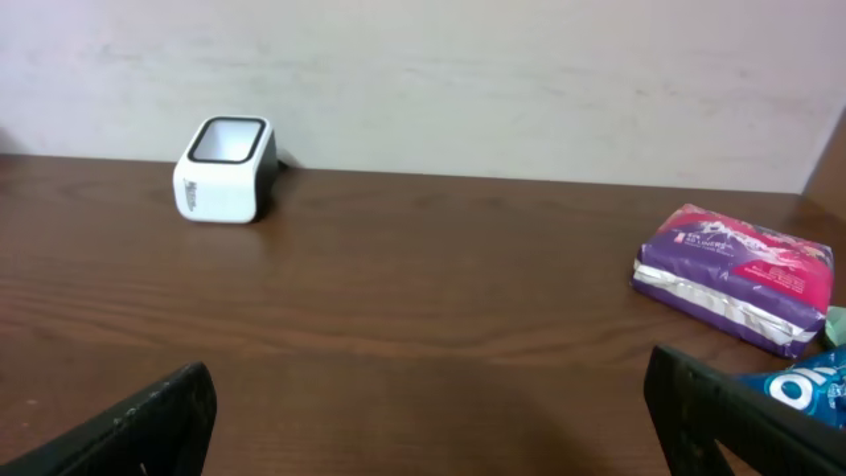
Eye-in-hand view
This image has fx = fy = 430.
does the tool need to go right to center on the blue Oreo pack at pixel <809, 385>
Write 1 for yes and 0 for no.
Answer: 1
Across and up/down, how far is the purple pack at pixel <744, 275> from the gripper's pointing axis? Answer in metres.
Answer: Right: 0.257 m and down: 0.097 m.
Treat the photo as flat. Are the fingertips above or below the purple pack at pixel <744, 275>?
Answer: Below.
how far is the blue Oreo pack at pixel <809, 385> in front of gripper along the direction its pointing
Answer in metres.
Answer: 0.135 m.
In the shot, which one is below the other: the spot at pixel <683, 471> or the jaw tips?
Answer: The spot at pixel <683, 471>.
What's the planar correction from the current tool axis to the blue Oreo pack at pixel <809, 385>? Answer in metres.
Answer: Right: 0.246 m and down: 0.126 m.
